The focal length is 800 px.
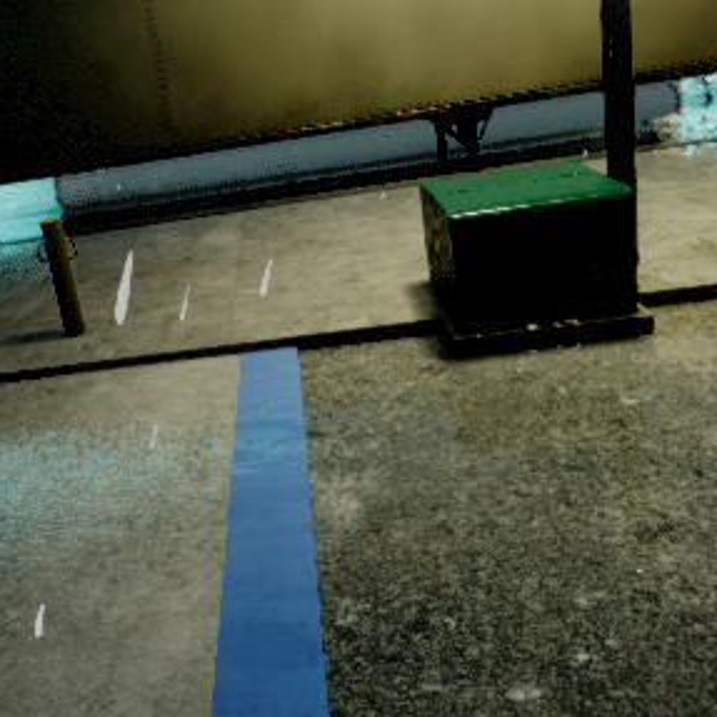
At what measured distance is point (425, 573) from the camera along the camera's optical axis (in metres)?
4.47

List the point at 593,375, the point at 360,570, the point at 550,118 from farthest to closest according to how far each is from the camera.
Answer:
the point at 550,118, the point at 593,375, the point at 360,570

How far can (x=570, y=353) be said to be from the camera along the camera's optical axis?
664 centimetres

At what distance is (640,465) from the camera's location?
5.22 meters

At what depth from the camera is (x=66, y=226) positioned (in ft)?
43.5

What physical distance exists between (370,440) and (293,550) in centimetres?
127

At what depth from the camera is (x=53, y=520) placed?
4.98 metres

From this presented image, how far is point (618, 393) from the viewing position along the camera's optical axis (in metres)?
6.02

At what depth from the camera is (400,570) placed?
4.49 m

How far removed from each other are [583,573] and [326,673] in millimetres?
1387

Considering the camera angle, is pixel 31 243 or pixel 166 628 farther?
pixel 31 243

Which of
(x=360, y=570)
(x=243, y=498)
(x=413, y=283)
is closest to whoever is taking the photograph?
(x=360, y=570)

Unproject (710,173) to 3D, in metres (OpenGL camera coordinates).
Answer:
(4.10, 2.31, -10.41)

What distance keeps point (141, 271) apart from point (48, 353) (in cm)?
236

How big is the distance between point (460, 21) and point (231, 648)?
9295mm

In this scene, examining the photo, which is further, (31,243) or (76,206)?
(76,206)

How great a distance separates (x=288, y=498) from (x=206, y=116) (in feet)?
24.6

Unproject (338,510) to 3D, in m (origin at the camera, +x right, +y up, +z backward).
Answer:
(-0.17, -0.87, -4.99)

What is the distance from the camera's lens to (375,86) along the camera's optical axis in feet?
36.3

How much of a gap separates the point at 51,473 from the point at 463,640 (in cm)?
301

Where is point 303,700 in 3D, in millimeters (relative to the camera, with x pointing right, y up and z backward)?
(-279, -1434, -3703)

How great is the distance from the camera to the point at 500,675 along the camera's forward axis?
3.86 m
